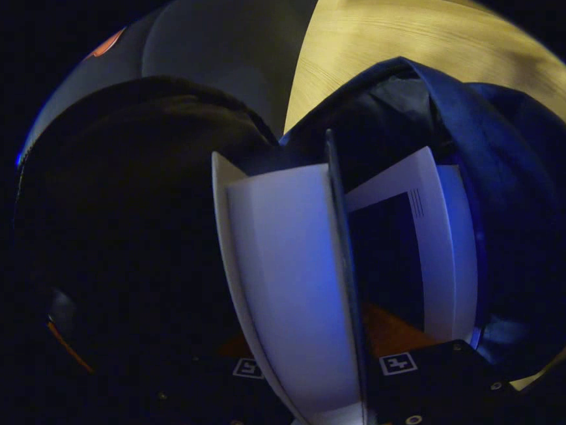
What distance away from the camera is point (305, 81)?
1.187ft

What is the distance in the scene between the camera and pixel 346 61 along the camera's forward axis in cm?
21.0

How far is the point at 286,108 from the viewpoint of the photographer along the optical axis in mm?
503

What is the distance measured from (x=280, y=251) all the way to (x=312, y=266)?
11mm

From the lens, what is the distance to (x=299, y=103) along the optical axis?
0.413m

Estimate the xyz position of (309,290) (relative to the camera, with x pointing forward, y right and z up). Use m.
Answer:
(0.057, 0.007, -0.026)

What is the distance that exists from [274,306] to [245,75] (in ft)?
1.697

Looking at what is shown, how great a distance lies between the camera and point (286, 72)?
0.409 meters

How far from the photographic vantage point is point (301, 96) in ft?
1.310

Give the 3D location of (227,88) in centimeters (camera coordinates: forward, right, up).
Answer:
(40.2, -14.5, 32.8)

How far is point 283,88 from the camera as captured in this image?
452mm

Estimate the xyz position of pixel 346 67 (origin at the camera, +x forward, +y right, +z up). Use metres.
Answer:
(0.215, 0.077, 0.233)

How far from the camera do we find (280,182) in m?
0.061

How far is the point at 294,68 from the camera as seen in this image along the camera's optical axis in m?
0.402
